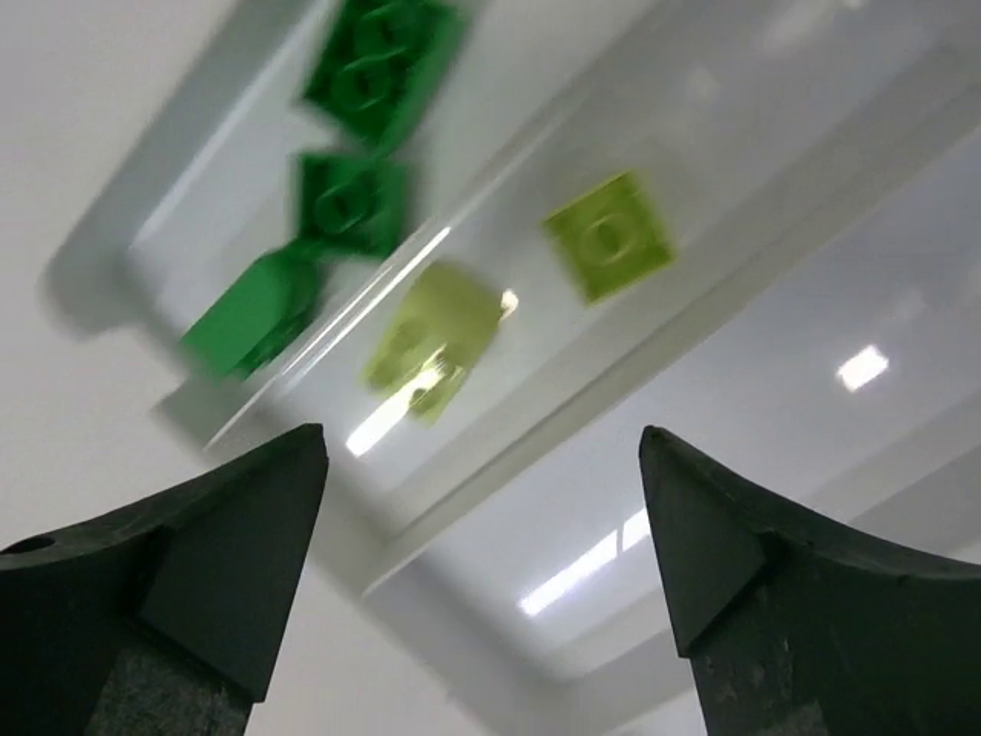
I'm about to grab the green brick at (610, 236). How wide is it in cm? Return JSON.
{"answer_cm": 3.0}
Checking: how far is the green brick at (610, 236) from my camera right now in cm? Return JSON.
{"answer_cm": 18.2}
